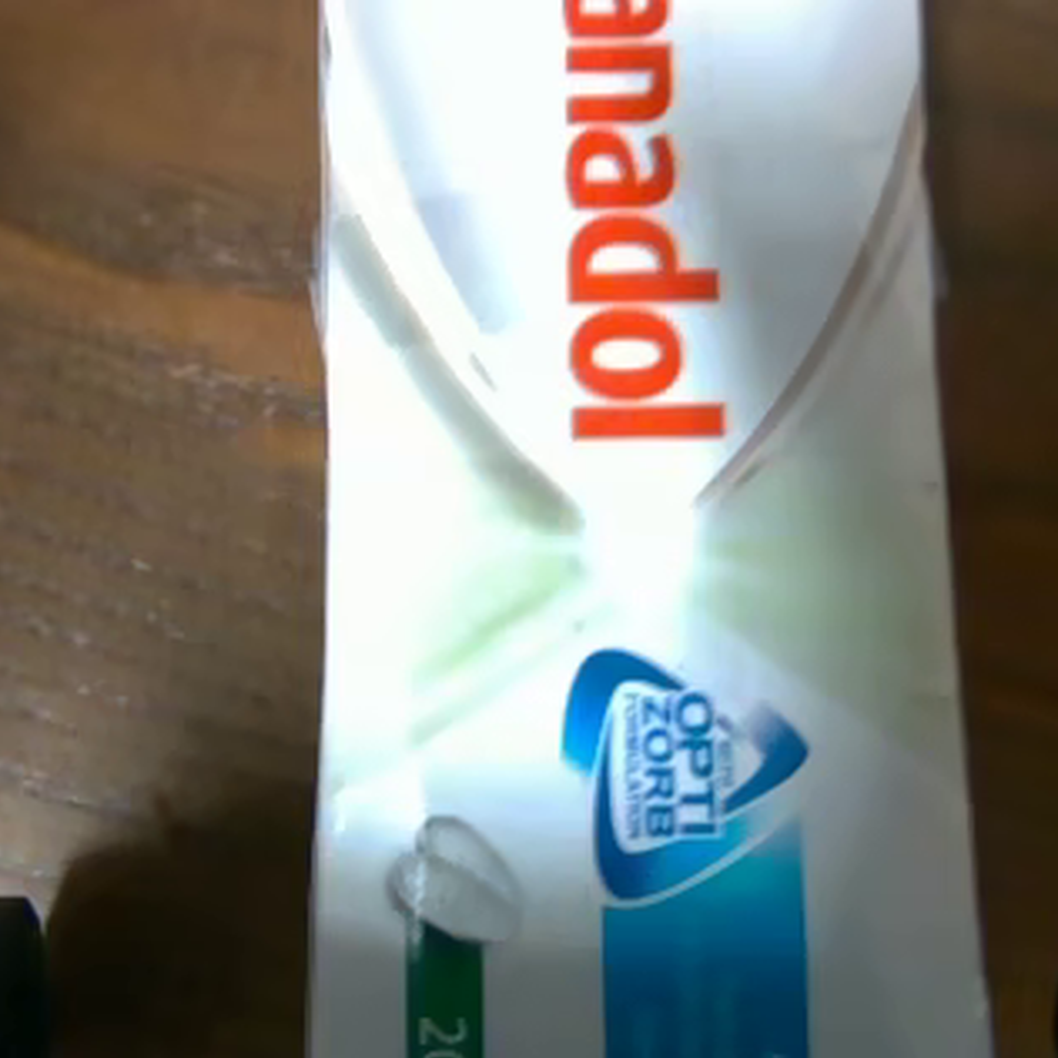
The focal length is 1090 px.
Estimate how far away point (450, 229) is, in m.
0.085
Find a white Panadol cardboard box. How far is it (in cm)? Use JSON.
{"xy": [651, 1016], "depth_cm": 7.6}
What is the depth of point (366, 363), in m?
0.084
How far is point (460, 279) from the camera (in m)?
0.084
